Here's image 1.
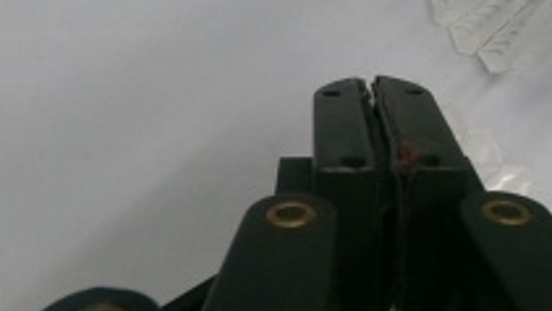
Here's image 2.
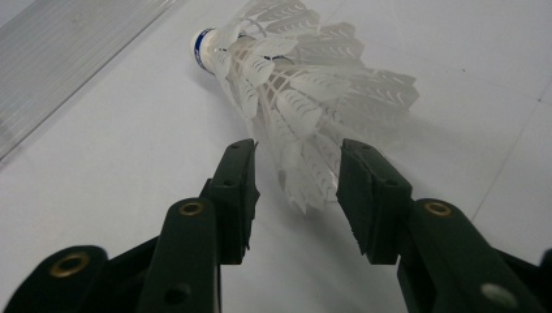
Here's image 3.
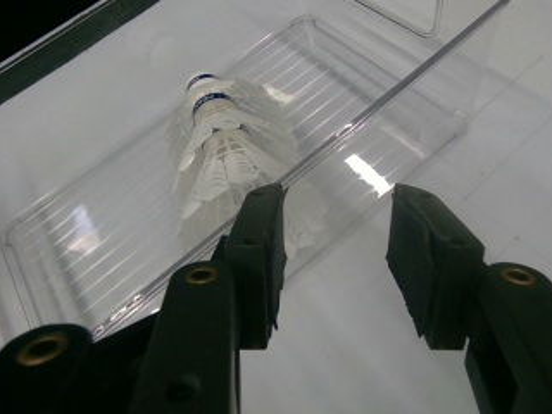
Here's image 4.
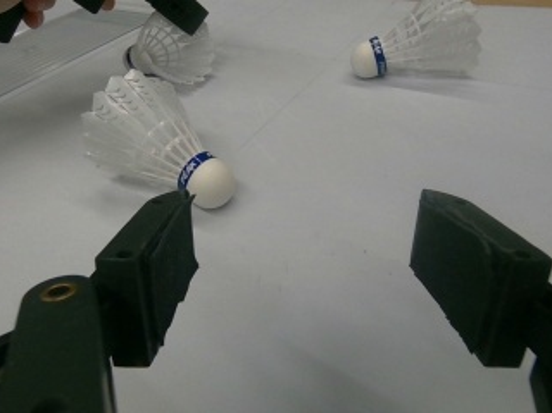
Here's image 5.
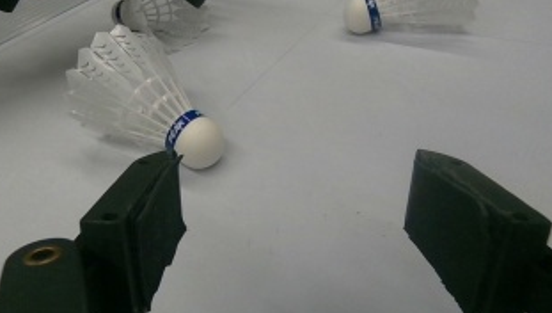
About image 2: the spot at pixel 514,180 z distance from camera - 0.12 m
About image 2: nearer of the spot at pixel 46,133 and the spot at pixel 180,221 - the spot at pixel 180,221
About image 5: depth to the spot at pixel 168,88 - 0.19 m
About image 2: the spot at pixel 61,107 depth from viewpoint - 0.20 m
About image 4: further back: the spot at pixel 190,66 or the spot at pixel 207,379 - the spot at pixel 190,66
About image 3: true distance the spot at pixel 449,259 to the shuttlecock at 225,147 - 0.11 m
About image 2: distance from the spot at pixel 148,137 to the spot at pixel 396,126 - 0.14 m
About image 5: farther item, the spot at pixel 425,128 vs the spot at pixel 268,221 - the spot at pixel 425,128
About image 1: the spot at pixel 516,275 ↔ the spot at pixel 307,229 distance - 0.03 m
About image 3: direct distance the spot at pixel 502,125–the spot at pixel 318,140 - 0.10 m
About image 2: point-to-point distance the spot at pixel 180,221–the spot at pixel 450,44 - 0.17 m
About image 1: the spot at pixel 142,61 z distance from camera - 0.17 m
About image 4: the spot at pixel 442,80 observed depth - 0.27 m
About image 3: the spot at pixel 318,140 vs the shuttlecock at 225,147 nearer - the shuttlecock at 225,147
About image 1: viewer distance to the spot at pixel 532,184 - 0.16 m
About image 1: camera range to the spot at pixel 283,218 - 0.08 m
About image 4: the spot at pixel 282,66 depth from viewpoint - 0.31 m
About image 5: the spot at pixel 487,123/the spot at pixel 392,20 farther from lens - the spot at pixel 392,20
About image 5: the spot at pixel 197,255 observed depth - 0.16 m
